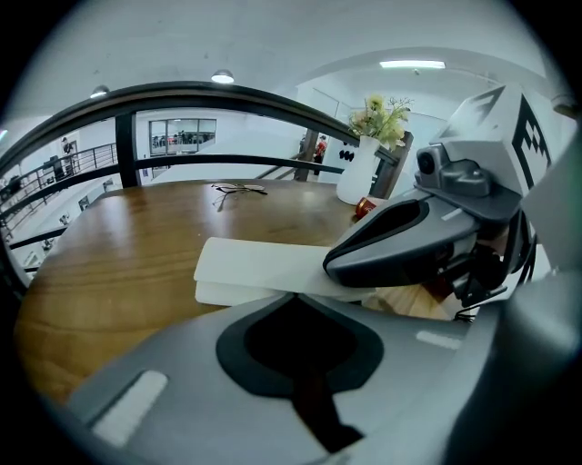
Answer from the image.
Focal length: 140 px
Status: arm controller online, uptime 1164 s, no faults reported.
I need to know which is nearer the camera, the point seen at (264, 263) or point (403, 163). The point seen at (264, 263).
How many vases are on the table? Just one.
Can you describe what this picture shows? A gripper is at a wooden table beside a black railing, with a pale flat object between the gripper parts, a pair of glasses and a white vase of flowers on the table.
is point (251, 202) nearer to camera compared to point (192, 205) No.
I'd like the distance from the camera to point (198, 116). (in inches) A rough figure will do. Don't use digits. One hundred thirty-three inches.
Calculate the distance from the point seen at (264, 263) to point (198, 116). (in inches) A rough figure will do. Don't use digits. Two hundred forty inches.
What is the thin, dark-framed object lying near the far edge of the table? It is a pair of glasses.
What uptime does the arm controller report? 1164 s
